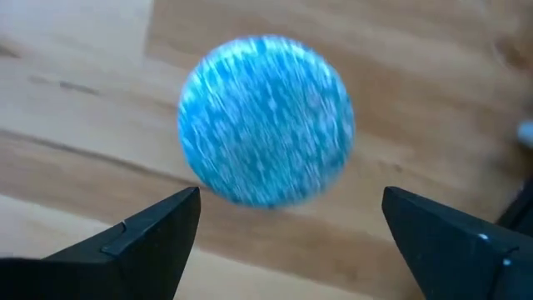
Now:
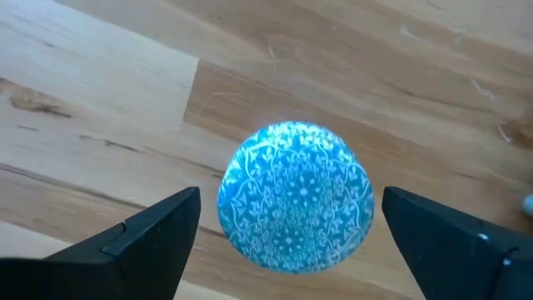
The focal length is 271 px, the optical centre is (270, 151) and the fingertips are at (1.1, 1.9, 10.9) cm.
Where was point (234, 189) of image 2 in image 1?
[195, 109]
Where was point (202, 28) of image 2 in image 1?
out of view
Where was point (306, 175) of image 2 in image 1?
[273, 83]
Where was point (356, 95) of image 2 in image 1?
[335, 14]
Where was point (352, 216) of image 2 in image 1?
[330, 134]
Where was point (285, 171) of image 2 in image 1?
[249, 80]
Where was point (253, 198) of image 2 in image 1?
[217, 118]
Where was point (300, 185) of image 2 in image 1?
[268, 96]
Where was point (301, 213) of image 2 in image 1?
[272, 133]
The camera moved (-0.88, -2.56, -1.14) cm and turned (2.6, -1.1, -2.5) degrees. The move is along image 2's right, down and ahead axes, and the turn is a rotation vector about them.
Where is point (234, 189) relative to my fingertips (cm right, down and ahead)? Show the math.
Same point in image 1: (195, 109)
Lens distortion: small
With the camera's turn undone = (195, 109) rotated by (-2.6, 1.1, 2.5) degrees = (203, 119)
Parallax in y = 119 − 189 = -70 px
Pixels from centre = 119 − 151 = -32 px
Depth = (focal length × move down − pixels from centre × move ahead) / parallax = (271 × (-2.56) − (-32) × (-1.14)) / (-70) = (-693.76 − 36.48) / (-70) = -730.24 / (-70) = 10.4 cm
Right of the camera = (x − centre x) × depth / focal length = (234 − 270) × 10.4 / 271 = -1.4 cm
Down from the camera = (y − centre y) × depth / focal length = (189 − 151) × 10.4 / 271 = 1.5 cm
Offset = (right, down, depth) − fingertips = (-1.4, 1.5, 10.4) − (1.1, 1.9, 10.9) = (-2.5, -0.4, -0.5) cm
Between the fingers? maybe
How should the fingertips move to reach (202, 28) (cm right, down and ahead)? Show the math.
Same point in image 1: out of view, so can't triangulate
Estimated depth ≈ 12.3 cm
Right of the camera = (x − centre x) × depth / focal length = (202 − 270) × 12.3 / 271 = -3.1 cm
Down from the camera = (y − centre y) × depth / focal length = (28 − 151) × 12.3 / 271 = -5.6 cm
Offset = (right, down, depth) − fingertips = (-3.1, -5.6, 12.3) − (1.1, 1.9, 10.9) = (-4.2, -7.5, 1.4) cm
Between the fingers? no
